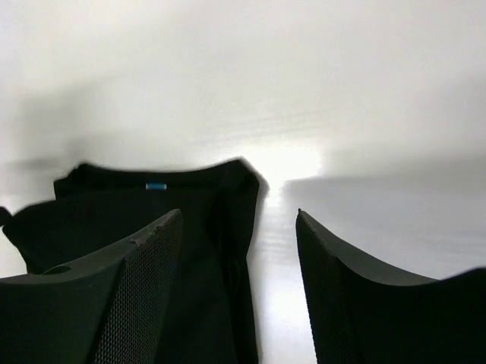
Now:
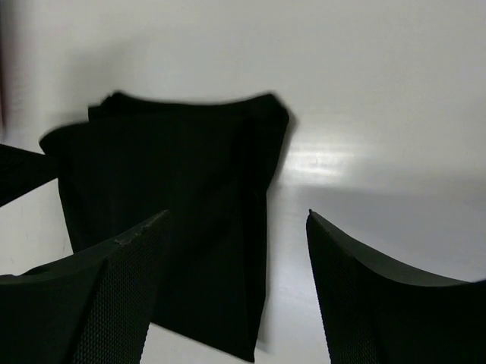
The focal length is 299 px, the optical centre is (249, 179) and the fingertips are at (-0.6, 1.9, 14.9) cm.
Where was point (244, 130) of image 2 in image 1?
[216, 199]
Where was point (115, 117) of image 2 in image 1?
[82, 192]
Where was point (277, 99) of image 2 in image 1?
[245, 165]
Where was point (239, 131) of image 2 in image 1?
[212, 200]
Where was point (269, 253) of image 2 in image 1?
[256, 314]
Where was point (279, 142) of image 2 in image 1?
[252, 208]
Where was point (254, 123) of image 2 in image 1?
[225, 191]
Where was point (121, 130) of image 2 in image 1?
[91, 206]
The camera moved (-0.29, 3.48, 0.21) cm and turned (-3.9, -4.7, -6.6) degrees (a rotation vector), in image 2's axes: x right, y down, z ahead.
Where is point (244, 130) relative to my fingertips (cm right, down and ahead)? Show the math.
Match in image 1: (216, 199)
Lens distortion: small
Corrected for the turn = (216, 199) rotated by (3.9, 4.7, 6.6) degrees = (240, 176)
Shift in y = 176 - 130 = 46 px
Pixels from centre = 176 - 179 = -3 px
Depth = (focal length · move down - pixels from centre · move ahead) / shift = (299 · 3.48 - (-3) · 0.21) / 46 = (1040.52 - (-0.63)) / 46 = 1041.15 / 46 = 22.6 cm
Right of the camera = (x - centre x) · depth / focal length = (244 - 249) · 22.6 / 299 = -0.4 cm
Down from the camera = (y - centre y) · depth / focal length = (130 - 179) · 22.6 / 299 = -3.7 cm
Offset = (right, down, depth) - fingertips = (-0.4, -3.7, 22.6) - (-0.6, 1.9, 14.9) = (0.2, -5.6, 7.7) cm
Between the fingers? no
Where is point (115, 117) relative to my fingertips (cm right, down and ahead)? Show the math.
Match in image 1: (82, 192)
Lens distortion: small
Corrected for the turn = (82, 192) rotated by (3.9, 4.7, 6.6) degrees = (113, 154)
Shift in y = 154 - 117 = 37 px
Pixels from centre = 154 - 179 = -25 px
Depth = (focal length · move down - pixels from centre · move ahead) / shift = (299 · 3.48 - (-25) · 0.21) / 37 = (1040.52 - (-5.25)) / 37 = 1045.77 / 37 = 28.3 cm
Right of the camera ≈ -12.9 cm
Down from the camera ≈ -6.0 cm
Offset = (right, down, depth) - fingertips = (-12.9, -6.0, 28.3) - (-0.6, 1.9, 14.9) = (-12.3, -7.9, 13.4) cm
Between the fingers? no
